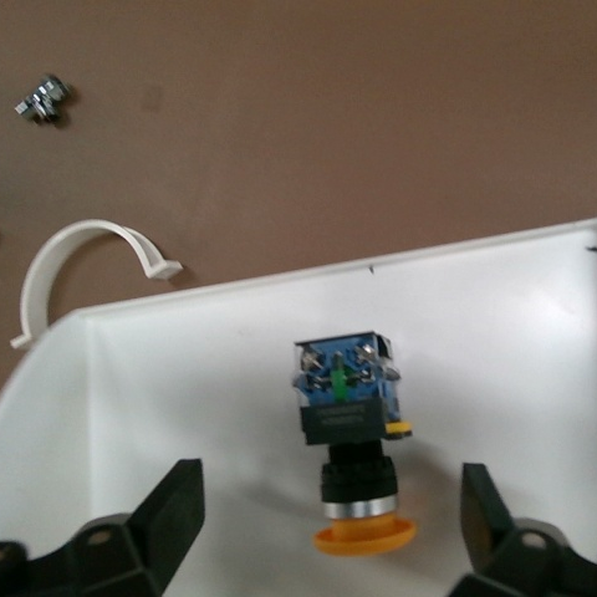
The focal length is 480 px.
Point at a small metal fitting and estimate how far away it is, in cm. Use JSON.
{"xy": [39, 106], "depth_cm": 52.2}
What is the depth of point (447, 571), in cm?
19.5
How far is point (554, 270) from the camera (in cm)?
19.4
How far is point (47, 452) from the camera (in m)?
0.21
